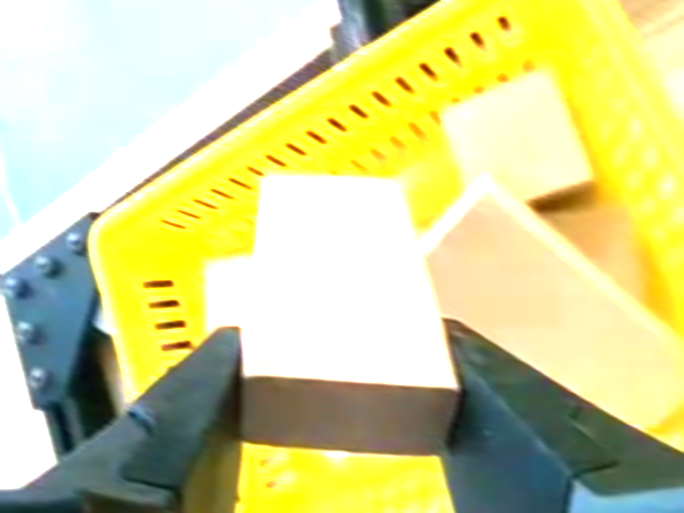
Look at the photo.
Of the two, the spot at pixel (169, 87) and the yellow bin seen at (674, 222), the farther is the spot at pixel (169, 87).
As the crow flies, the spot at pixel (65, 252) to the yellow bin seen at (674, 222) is 0.202 metres.
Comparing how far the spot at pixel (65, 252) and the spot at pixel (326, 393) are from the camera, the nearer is the spot at pixel (326, 393).
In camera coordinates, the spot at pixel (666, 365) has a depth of 0.142 metres.
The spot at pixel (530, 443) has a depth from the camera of 0.070 metres.
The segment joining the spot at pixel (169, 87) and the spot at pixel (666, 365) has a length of 1.335 metres.
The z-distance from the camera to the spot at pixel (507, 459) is 0.075 metres.
